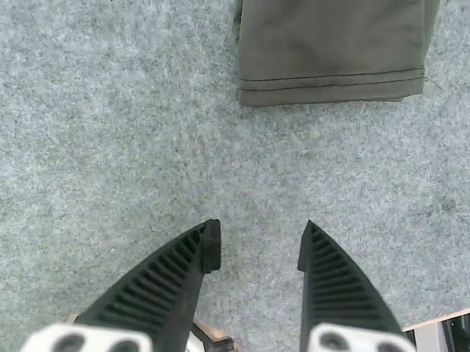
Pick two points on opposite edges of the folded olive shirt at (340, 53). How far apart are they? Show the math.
Physical size ≈ 13.9 cm
Endpoints: (239, 53), (426, 53)
Apparent size = 426 − 239 = 187 px
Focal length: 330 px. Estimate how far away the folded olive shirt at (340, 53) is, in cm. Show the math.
Depth = focal length × physical size / apparent size = 330 × 13.9 / 187 = 24.5 cm
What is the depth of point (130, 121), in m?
0.24
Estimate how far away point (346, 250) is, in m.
0.28
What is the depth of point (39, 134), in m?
0.23
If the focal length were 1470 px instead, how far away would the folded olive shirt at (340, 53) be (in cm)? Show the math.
Depth = focal length × physical size / apparent size = 1470 × 13.9 / 187 = 109.3 cm
